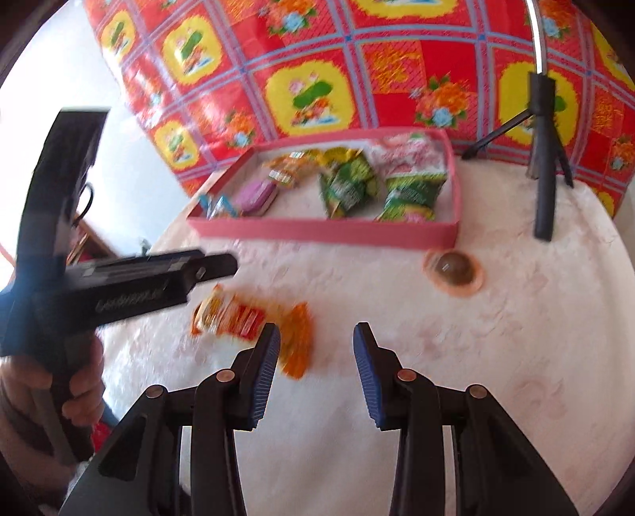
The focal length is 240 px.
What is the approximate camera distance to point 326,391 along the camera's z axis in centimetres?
13.4

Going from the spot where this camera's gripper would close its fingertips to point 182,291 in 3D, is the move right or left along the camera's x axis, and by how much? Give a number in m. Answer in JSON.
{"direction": "left", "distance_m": 0.067}

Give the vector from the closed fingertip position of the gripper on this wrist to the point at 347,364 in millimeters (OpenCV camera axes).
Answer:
(17, 24, 12)

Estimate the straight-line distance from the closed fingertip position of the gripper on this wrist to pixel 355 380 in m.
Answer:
0.04

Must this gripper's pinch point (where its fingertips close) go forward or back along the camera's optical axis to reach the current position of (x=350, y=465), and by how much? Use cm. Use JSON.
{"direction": "back", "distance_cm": 2.8}

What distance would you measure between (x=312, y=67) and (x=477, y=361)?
0.33 meters

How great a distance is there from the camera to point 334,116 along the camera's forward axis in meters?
0.27

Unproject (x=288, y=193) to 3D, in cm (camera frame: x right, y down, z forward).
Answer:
(-3.5, -8.4, 27.4)

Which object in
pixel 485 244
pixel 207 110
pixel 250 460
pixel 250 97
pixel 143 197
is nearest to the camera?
pixel 250 460

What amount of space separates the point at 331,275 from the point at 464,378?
0.399 feet

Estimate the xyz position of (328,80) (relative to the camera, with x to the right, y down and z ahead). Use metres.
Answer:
(0.013, -0.222, 0.230)

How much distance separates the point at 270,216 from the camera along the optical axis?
25.5 cm

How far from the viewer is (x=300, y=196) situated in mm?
264

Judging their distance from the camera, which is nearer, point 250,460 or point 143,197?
point 250,460

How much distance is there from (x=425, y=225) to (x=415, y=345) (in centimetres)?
8.0

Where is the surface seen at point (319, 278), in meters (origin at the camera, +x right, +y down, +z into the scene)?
(0.001, 0.009, 0.190)

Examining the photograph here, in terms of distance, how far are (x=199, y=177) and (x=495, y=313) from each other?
520 mm

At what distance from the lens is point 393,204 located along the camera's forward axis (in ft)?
0.58

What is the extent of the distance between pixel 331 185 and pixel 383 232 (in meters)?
0.07

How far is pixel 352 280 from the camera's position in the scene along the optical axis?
180 millimetres

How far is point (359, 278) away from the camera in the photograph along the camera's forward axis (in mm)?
180

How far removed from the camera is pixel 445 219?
18.7 centimetres

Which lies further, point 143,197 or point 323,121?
point 143,197

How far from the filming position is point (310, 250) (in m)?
0.21

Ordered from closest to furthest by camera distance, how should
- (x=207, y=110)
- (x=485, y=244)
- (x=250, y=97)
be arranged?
(x=485, y=244) → (x=250, y=97) → (x=207, y=110)

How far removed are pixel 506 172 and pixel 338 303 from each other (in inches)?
9.88

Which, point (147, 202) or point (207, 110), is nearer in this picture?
point (207, 110)
